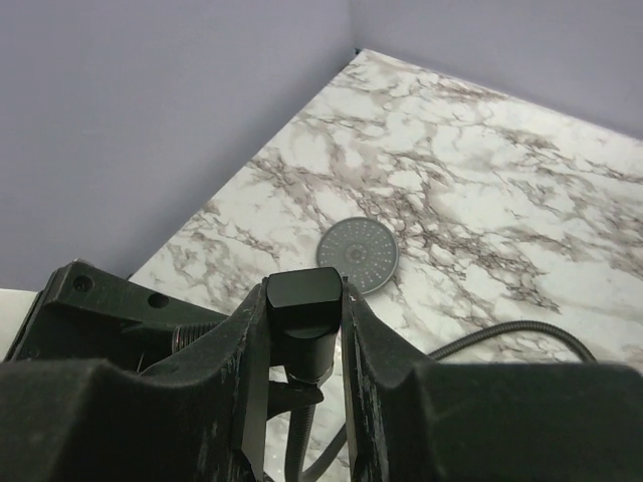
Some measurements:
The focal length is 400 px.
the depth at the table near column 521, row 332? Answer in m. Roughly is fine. 0.50
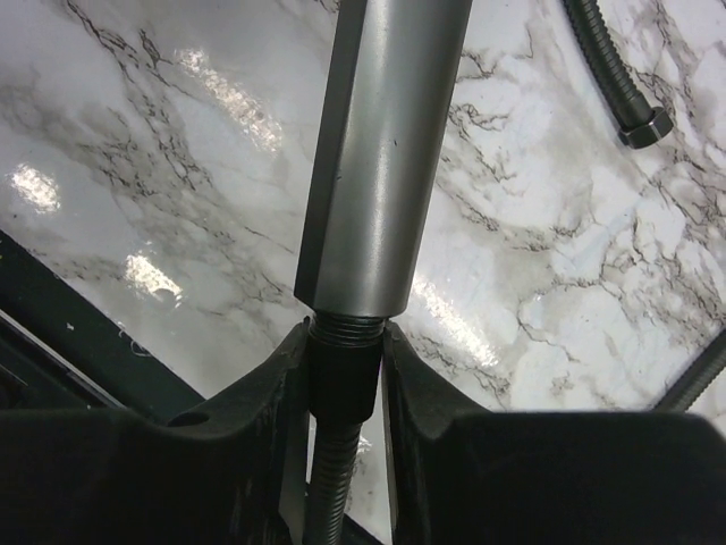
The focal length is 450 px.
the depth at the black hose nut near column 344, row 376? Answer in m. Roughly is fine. 0.12
